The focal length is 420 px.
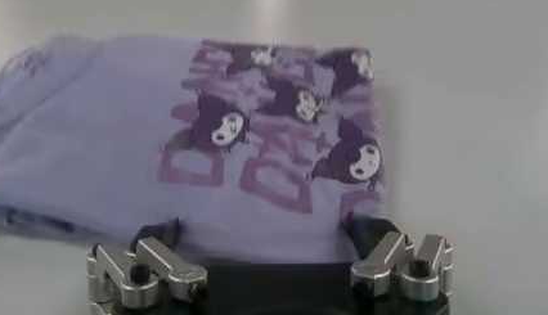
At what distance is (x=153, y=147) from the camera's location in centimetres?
24.9

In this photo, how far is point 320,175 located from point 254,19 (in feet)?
0.778

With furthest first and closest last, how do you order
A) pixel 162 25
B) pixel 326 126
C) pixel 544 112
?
1. pixel 162 25
2. pixel 544 112
3. pixel 326 126

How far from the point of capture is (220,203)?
22.5 cm

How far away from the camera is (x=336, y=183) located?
236 millimetres

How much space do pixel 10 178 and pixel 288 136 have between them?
6.42 inches

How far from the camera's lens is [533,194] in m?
0.257

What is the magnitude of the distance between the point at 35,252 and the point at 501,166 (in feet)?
0.926

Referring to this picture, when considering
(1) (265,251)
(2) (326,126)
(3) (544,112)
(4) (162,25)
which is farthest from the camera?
(4) (162,25)

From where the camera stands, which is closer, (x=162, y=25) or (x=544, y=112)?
(x=544, y=112)

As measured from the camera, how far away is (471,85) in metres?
0.338

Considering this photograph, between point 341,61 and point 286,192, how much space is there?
0.425 ft

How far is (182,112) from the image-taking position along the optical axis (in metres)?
0.266

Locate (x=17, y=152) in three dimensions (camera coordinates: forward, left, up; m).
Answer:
(0.249, 0.156, 0.003)

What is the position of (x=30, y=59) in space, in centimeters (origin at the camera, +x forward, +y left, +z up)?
(30.4, 18.4, 7.3)

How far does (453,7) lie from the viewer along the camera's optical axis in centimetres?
43.8

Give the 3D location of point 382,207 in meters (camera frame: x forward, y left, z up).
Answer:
(0.229, -0.058, -0.026)

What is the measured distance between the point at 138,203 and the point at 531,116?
278 mm

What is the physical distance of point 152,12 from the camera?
17.10 inches

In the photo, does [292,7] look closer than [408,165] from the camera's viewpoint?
No

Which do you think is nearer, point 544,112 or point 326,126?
point 326,126

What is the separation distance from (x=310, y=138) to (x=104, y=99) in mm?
141

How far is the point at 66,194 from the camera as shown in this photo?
0.229 metres
